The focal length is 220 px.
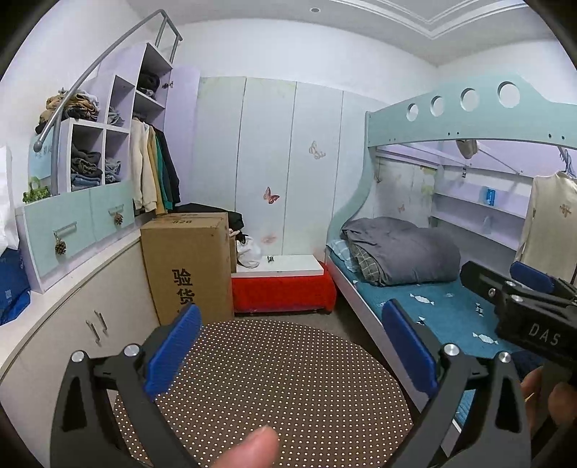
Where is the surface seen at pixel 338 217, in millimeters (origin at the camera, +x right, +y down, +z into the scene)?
(403, -188, 1819)

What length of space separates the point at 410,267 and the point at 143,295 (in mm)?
1600

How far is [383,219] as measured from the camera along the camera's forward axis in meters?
1.781

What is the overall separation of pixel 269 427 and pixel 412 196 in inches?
84.00

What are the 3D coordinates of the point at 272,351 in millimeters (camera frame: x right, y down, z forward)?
(-40, 254, 459)

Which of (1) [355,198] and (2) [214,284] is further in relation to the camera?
(1) [355,198]

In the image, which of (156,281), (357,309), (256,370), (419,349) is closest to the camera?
(419,349)

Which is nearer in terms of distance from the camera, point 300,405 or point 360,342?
point 300,405

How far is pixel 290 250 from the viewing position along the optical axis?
186.7 centimetres

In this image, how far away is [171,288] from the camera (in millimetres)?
1055

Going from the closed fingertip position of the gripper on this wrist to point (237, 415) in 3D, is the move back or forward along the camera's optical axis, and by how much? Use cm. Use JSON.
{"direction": "forward", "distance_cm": 15.9}

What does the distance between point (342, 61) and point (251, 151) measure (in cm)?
116.5

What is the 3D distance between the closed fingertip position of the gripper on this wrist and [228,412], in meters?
0.334

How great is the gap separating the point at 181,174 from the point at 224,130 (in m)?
0.464

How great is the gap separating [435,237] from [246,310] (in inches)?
59.34

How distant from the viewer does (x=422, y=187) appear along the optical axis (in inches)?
73.04

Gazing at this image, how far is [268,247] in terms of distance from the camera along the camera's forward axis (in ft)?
6.003

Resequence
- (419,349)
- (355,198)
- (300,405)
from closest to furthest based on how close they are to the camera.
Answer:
(419,349) < (300,405) < (355,198)

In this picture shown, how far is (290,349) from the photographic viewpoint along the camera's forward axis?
471 millimetres

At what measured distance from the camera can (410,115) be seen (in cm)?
109.2

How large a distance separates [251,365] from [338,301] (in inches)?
59.78

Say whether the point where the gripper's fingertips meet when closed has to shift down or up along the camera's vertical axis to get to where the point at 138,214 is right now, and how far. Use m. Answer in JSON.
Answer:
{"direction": "up", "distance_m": 0.190}

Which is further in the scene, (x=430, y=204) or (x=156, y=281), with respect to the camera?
(x=430, y=204)

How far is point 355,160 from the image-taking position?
5.605ft

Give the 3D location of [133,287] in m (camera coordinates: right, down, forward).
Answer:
(-0.774, 0.231, 0.880)

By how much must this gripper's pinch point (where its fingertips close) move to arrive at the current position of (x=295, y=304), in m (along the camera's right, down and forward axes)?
(0.038, 0.447, 1.482)

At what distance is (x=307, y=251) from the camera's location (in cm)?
189.3
